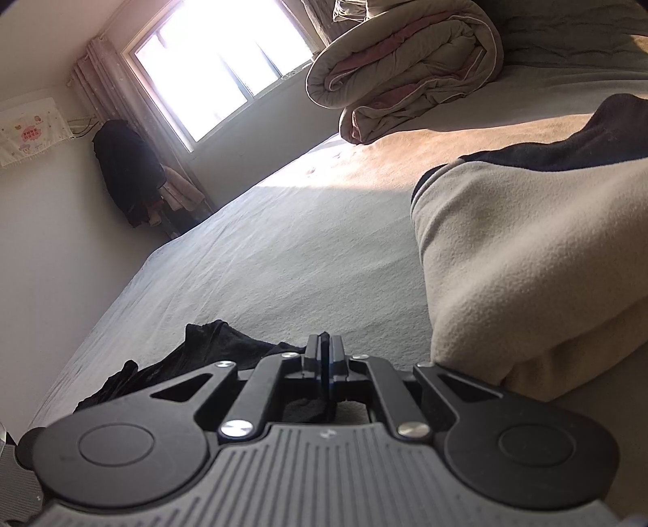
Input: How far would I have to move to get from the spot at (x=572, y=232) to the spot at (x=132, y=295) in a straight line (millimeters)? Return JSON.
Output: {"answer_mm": 1219}
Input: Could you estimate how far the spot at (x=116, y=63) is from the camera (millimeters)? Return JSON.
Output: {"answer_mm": 1346}
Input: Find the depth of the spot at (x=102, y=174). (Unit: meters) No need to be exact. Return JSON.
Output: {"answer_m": 1.49}
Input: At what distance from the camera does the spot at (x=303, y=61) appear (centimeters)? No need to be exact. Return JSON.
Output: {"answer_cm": 184}
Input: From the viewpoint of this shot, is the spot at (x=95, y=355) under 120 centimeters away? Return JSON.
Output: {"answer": true}
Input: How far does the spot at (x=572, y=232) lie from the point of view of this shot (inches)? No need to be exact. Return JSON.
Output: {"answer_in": 3}
